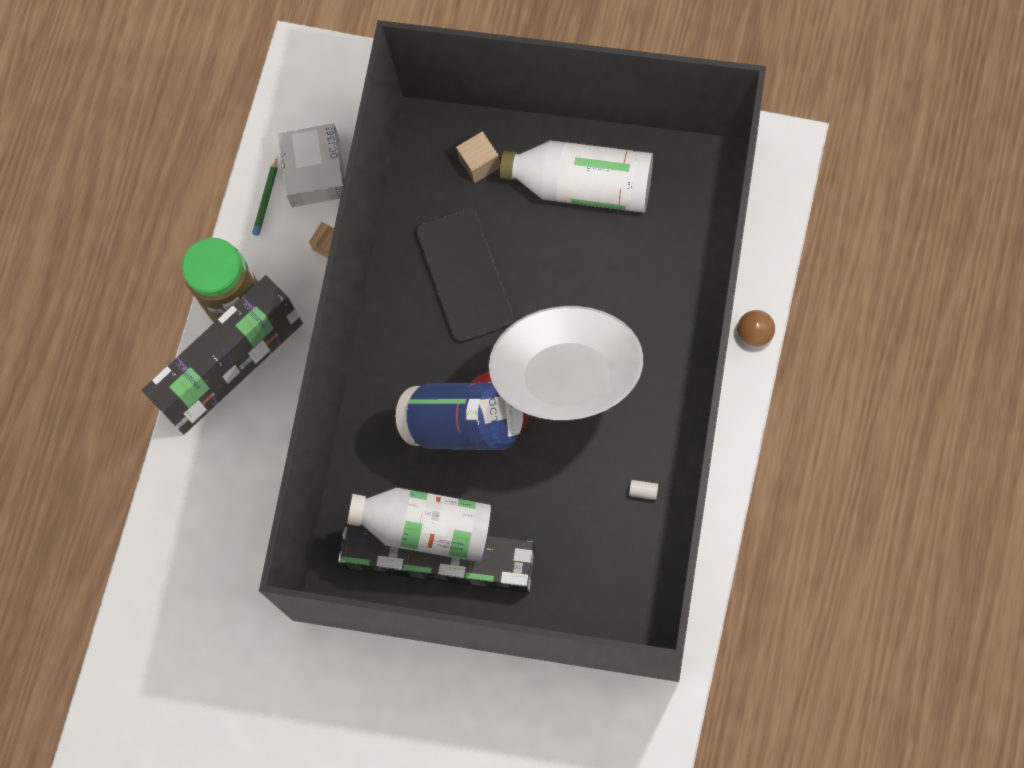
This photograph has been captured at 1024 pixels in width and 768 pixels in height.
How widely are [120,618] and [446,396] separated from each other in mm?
422

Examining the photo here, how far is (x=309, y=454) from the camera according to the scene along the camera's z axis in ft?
6.054

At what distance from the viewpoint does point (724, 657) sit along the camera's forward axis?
2.486 metres

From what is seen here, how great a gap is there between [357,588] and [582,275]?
0.410m

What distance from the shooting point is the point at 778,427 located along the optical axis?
2.571 meters

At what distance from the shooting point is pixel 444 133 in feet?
6.704

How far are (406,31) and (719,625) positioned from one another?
2.248 ft

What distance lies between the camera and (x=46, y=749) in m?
2.518

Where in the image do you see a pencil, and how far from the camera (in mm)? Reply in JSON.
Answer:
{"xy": [265, 198], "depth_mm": 2031}

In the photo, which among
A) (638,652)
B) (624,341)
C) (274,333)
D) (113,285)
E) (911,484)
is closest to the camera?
(638,652)

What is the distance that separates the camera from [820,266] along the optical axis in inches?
103.70

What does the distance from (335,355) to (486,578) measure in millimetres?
276

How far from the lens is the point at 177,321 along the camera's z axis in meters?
2.683

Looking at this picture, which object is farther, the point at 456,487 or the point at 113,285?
the point at 113,285

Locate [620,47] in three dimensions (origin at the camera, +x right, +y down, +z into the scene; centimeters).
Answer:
(16.2, -50.1, 275.6)

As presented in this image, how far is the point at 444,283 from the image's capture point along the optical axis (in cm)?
198.4

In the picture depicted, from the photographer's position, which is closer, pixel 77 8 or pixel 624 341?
pixel 624 341

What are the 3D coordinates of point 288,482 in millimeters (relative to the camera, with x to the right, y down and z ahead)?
(-214, 94, 1773)

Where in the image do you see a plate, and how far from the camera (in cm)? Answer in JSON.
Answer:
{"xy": [566, 363], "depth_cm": 184.0}
